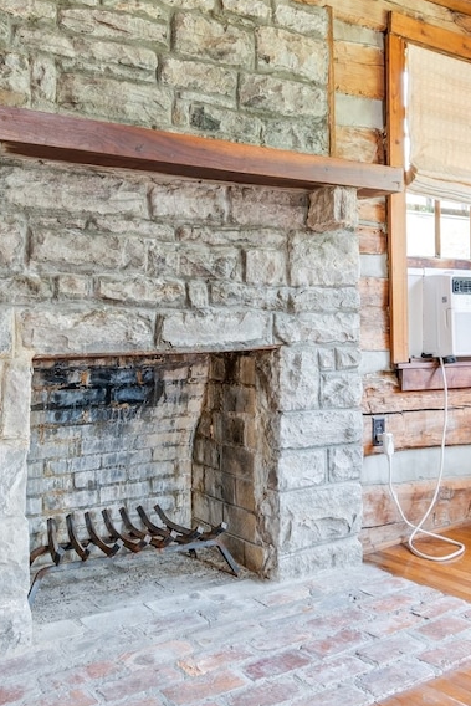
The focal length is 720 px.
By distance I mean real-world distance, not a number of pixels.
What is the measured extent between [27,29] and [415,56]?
6.34 ft

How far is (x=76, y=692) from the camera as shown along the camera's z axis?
208 cm

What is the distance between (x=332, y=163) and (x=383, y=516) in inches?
65.5

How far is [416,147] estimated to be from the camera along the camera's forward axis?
11.2 feet

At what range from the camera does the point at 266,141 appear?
2792mm

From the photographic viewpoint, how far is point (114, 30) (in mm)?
2439

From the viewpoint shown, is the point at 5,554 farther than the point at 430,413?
No

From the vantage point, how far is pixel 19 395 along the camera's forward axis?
2260mm

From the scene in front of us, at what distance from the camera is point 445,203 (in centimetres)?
372

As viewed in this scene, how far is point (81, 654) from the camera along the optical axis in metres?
2.29

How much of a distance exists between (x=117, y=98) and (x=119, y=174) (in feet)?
0.92

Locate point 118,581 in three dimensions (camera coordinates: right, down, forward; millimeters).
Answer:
(-451, 873, 2854)

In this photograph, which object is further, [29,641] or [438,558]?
[438,558]

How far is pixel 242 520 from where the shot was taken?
118 inches

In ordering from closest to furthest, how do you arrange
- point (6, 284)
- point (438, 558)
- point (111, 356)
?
point (6, 284) → point (111, 356) → point (438, 558)

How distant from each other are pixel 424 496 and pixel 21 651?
6.63ft

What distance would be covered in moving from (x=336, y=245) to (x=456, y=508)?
160cm

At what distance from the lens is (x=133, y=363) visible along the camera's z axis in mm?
2810

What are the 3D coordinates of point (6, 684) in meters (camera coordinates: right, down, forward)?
(-0.65, 0.93, 2.12)

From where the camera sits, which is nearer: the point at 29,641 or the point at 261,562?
the point at 29,641

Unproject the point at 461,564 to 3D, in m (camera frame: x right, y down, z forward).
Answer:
(0.96, 0.89, 3.17)

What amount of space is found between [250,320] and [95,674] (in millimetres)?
1279

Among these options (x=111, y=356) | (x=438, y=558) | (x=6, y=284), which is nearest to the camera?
(x=6, y=284)
